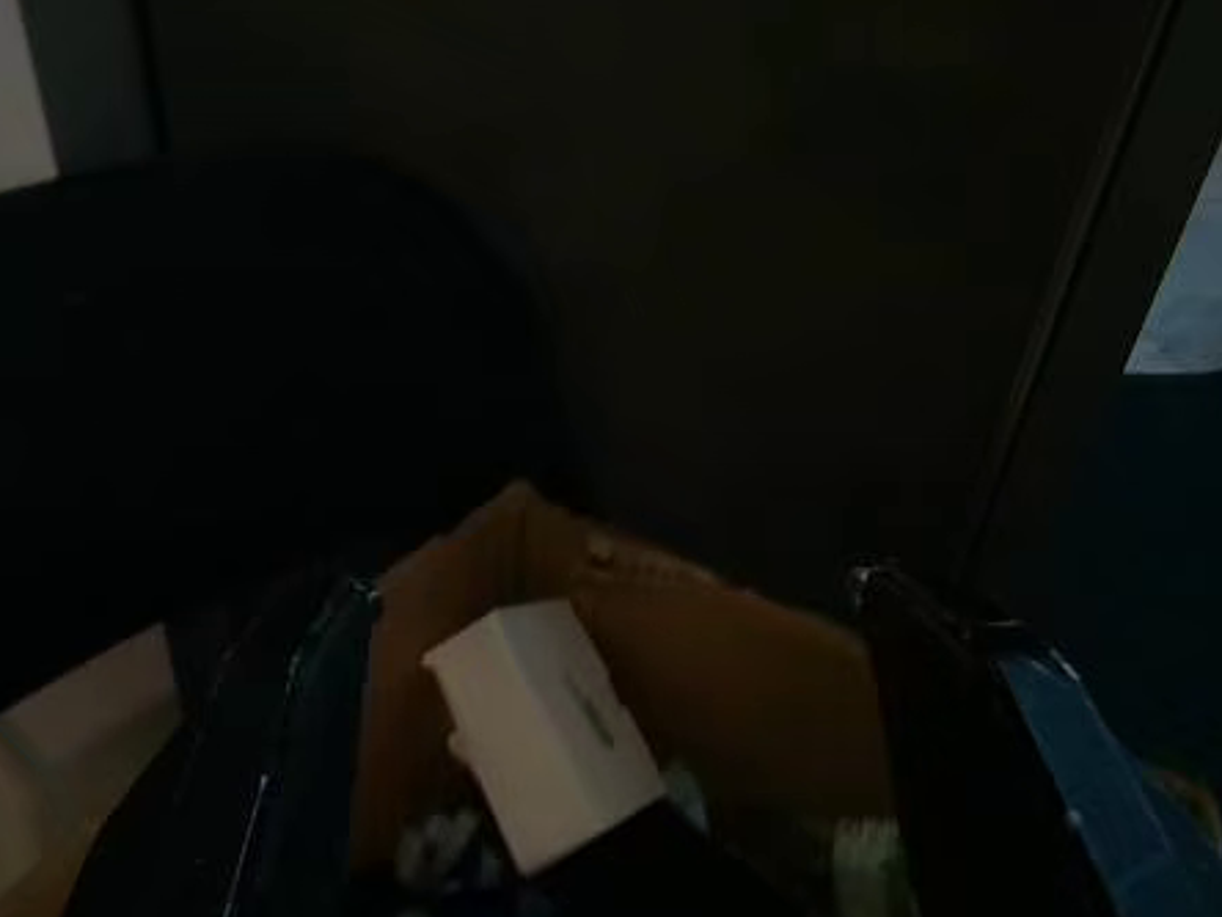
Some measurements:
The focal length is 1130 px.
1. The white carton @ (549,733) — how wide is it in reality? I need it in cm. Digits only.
7.7
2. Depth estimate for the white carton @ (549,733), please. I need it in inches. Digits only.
19.2
